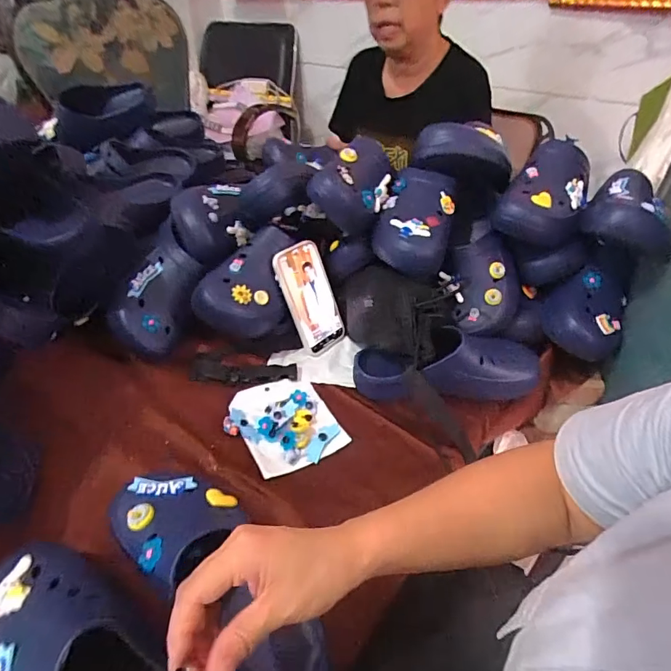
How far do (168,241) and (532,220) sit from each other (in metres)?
0.53

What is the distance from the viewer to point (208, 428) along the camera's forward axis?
1.914 ft

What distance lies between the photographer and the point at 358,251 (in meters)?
0.68

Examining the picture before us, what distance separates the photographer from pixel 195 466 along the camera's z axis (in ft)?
1.74

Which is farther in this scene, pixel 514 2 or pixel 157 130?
pixel 514 2

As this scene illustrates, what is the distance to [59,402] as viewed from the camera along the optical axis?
55.4 cm

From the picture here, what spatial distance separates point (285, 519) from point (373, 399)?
210 mm

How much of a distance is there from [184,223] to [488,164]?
46.3cm

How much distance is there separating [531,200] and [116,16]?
1119 mm

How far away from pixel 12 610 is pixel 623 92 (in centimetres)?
195.7

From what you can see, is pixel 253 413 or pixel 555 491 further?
pixel 253 413

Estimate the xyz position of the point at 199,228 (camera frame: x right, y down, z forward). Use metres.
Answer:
(-0.199, -0.157, 0.647)

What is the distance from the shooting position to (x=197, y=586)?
0.27 meters

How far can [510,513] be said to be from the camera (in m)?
0.37

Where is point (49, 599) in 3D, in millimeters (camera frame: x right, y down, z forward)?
(-232, 214, 358)

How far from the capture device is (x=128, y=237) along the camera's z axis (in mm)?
631

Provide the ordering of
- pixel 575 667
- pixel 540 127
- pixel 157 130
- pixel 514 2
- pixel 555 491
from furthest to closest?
1. pixel 514 2
2. pixel 540 127
3. pixel 157 130
4. pixel 555 491
5. pixel 575 667

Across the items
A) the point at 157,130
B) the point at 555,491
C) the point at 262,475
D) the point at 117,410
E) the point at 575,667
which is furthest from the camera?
the point at 157,130

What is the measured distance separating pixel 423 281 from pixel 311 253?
0.18 meters

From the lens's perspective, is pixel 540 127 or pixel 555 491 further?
pixel 540 127

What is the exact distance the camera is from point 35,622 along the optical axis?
1.121ft

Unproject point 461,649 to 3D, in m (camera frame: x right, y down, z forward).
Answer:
(0.121, 0.302, 0.425)

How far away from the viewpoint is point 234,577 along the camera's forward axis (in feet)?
0.92
